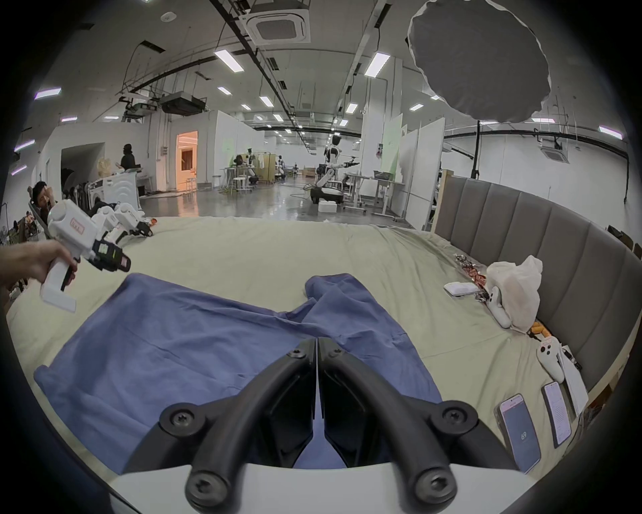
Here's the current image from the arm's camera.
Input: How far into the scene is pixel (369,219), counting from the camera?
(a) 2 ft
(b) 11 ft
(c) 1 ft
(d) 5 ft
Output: (b)
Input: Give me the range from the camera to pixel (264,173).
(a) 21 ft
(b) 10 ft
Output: (a)
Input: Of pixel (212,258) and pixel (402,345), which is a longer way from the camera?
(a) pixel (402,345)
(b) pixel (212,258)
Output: (b)
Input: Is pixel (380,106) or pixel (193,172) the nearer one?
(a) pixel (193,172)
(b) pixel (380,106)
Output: (b)
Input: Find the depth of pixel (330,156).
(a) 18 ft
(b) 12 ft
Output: (b)
